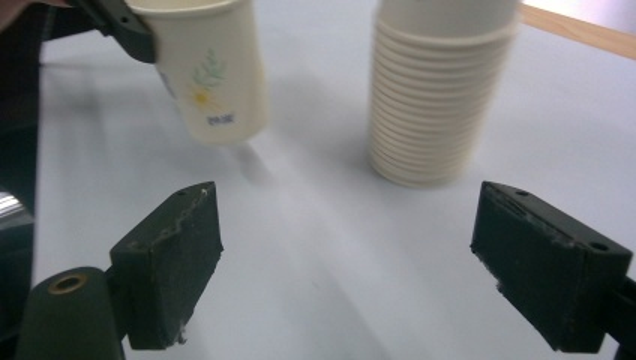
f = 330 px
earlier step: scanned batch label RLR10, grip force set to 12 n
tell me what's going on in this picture a robot gripper is open over a table with a stack of cups, while another gripper at the upper left holds a single cup.
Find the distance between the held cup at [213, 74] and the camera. 16.9 cm
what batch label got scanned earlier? it was RLR10
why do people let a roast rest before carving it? resting helps the meat hold on to its juices when you slice it.
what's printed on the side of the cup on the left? it has a yellow flower with green leaves and some small dark lettering below.
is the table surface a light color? yes, the tabletop is a pale whitish-gray.
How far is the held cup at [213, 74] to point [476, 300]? 17.7 cm
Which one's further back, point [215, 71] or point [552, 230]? Point [215, 71]
